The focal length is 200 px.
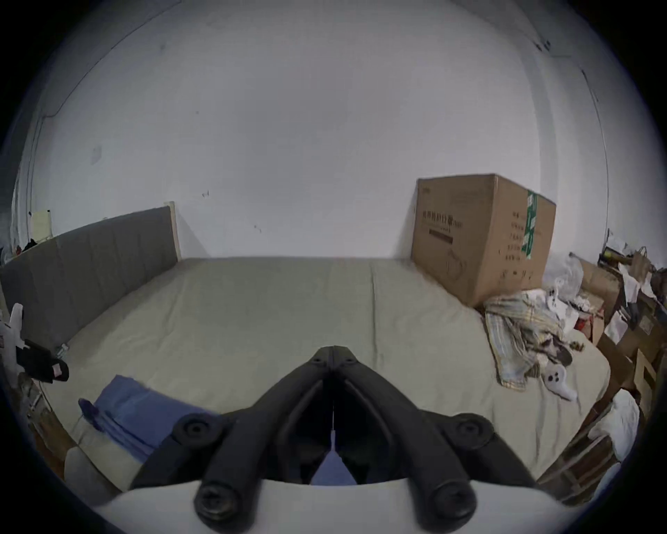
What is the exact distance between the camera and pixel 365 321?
0.555 m

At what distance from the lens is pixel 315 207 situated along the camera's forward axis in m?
1.047

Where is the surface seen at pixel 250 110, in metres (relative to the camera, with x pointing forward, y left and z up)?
(0.814, 0.466, 0.880)

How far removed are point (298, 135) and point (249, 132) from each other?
0.285 meters

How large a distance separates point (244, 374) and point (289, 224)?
85.9cm

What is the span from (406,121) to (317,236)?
34.21 inches

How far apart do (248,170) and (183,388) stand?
1.043 meters

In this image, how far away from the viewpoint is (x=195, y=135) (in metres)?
0.819

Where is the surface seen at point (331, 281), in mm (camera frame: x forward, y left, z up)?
(818, 9, -59)

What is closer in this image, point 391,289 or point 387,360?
point 387,360

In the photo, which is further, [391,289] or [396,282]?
[396,282]

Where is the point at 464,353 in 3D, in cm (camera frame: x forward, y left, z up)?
(40.8, -34.0, -22.3)

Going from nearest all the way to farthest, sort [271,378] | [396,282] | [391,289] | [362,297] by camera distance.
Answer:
[271,378], [362,297], [391,289], [396,282]

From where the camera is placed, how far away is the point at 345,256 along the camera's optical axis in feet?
3.788

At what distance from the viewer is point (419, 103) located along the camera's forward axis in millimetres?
837

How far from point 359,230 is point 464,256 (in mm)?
598

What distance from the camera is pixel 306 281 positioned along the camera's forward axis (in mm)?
802

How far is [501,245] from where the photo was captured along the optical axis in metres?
0.547

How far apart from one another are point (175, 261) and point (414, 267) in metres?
1.445

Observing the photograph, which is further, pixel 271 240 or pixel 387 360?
pixel 271 240

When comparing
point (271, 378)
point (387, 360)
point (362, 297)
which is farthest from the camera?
point (362, 297)

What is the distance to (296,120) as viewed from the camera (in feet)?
2.847

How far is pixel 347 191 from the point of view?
1.031 m
